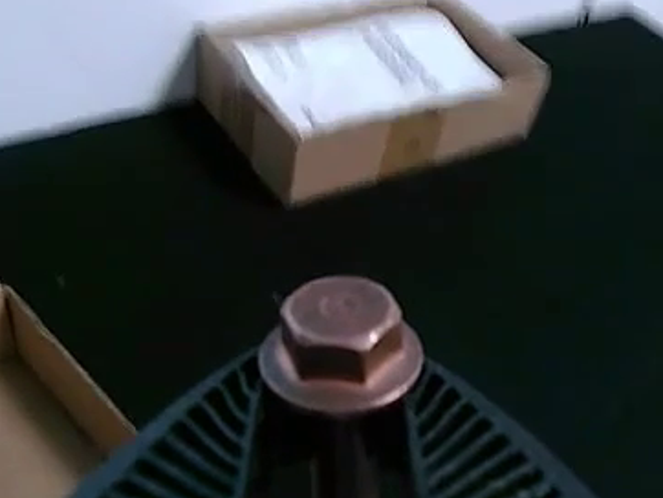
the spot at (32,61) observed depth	45.1cm.
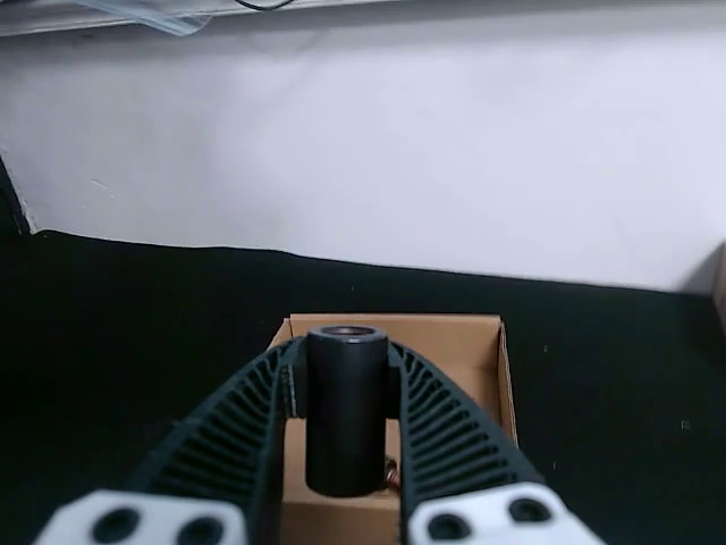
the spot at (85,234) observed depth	66.5cm.
